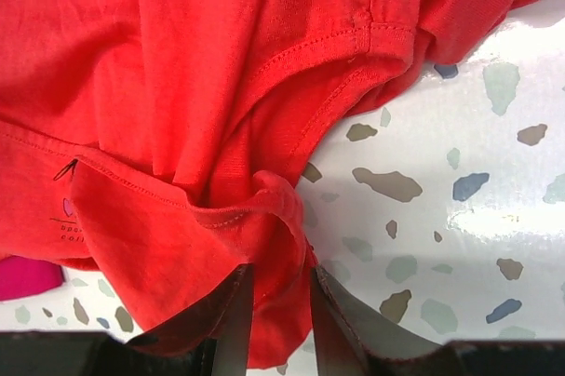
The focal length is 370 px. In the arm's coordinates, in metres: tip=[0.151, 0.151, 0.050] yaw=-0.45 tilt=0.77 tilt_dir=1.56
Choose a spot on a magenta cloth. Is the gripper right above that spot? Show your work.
Magenta cloth: at (11, 277)
Going straight down, the gripper lands at: (288, 267)
Gap right in the image ≈ -0.220 m
Gap up in the image ≈ -0.039 m
Image right, in the arm's axes = (cos(yaw), sin(yaw)) = (cos(-0.45), sin(-0.45)) = (0.900, -0.435)
Image up, in the arm's axes = (-sin(yaw), cos(yaw)) = (0.435, 0.900)
Move = gap right × image right + gap up × image up = -0.220 × (0.900, -0.435) + (-0.039) × (0.435, 0.900) = (-0.215, 0.061) m
Goal = tip + move = (0.151, 0.151) + (-0.215, 0.061) = (-0.064, 0.212) m
Length of the move = √((-0.215)² + 0.061²) = 0.223 m
Lined up (within 0.02 m)? 0.223 ≥ 0.02, so no
